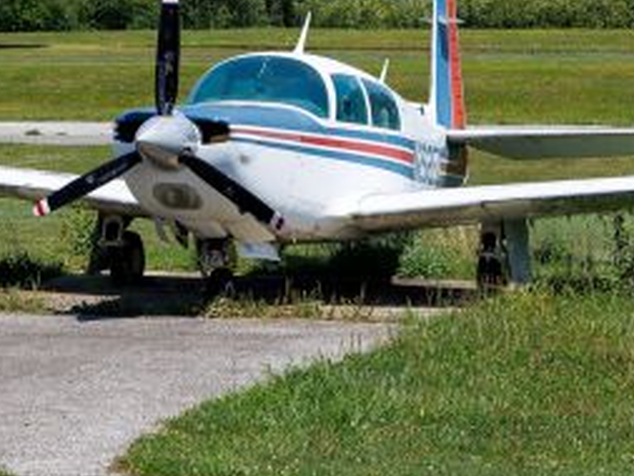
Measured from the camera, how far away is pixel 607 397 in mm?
12856

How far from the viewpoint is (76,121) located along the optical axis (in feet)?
168

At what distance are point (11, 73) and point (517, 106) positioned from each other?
1707 cm

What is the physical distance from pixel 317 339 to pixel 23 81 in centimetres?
4459

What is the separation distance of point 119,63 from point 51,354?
4985 cm

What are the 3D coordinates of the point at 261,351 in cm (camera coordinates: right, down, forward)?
(-45, 92, 1541)

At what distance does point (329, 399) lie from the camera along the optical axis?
12.6 m

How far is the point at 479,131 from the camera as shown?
71.1 feet

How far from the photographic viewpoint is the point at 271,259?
1799 centimetres

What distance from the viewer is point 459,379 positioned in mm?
13396

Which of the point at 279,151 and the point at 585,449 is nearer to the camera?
the point at 585,449

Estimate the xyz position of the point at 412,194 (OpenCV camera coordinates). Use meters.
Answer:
(0.95, -0.44, 18.91)

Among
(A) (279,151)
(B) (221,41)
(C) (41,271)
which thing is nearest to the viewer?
(A) (279,151)

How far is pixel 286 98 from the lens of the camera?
18.2m

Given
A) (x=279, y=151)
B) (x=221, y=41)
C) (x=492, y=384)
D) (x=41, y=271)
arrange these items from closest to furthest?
(x=492, y=384) → (x=279, y=151) → (x=41, y=271) → (x=221, y=41)

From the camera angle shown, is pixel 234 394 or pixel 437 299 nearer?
pixel 234 394

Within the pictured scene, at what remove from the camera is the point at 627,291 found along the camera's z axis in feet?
59.3

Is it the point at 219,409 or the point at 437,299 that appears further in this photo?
the point at 437,299

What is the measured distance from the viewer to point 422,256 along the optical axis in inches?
869

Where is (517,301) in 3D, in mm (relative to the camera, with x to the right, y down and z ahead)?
(1797, 572, 16957)

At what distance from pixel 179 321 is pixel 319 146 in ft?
7.27

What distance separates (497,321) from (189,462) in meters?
5.55

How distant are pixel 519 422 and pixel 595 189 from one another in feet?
21.1
